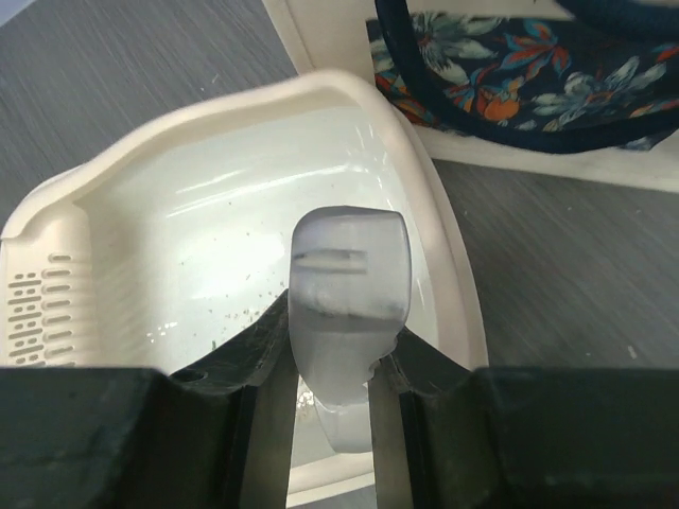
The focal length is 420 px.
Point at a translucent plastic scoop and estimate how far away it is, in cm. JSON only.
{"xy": [350, 265], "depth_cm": 8.0}
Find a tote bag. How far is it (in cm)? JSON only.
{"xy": [503, 66], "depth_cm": 27.8}
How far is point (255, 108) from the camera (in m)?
0.282
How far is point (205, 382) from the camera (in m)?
0.071
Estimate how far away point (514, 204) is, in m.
0.372
